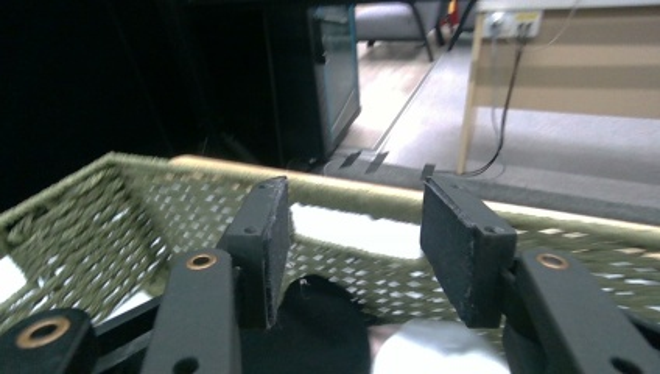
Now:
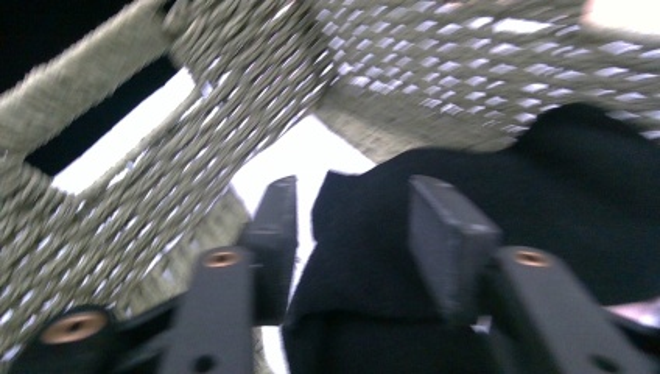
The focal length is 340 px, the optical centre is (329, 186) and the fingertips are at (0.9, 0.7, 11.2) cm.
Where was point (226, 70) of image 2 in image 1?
[62, 264]
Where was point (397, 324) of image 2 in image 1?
out of view
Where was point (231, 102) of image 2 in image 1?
[64, 289]
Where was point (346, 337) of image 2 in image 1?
out of view
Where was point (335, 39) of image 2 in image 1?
[166, 230]
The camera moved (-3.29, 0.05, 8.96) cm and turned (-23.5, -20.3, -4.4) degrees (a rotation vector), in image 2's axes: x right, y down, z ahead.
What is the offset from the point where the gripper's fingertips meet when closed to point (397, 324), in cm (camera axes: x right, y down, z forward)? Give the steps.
Match in image 1: out of view, so can't triangulate
Estimated depth ≈ 10.0 cm
Right of the camera = (x - centre x) × depth / focal length = (397 - 329) × 10.0 / 340 = 2.0 cm
Down from the camera = (y - centre y) × depth / focal length = (324 - 186) × 10.0 / 340 = 4.1 cm
From the fingertips = (right, down, depth) - fingertips = (2.0, 4.1, 10.0) - (0.9, 0.7, 11.2) = (1.1, 3.4, -1.2) cm
Between the fingers? no
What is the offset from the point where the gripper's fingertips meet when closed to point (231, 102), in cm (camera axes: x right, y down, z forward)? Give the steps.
Match in image 1: (64, 289)
Lens distortion: small, but the parallax is too slight for a reliable depth
Estimated depth ≈ 19.6 cm
Right of the camera = (x - centre x) × depth / focal length = (231 - 329) × 19.6 / 340 = -5.6 cm
Down from the camera = (y - centre y) × depth / focal length = (102 - 186) × 19.6 / 340 = -4.8 cm
From the fingertips = (right, down, depth) - fingertips = (-5.6, -4.8, 19.6) - (0.9, 0.7, 11.2) = (-6.5, -5.5, 8.4) cm
Between the fingers? no
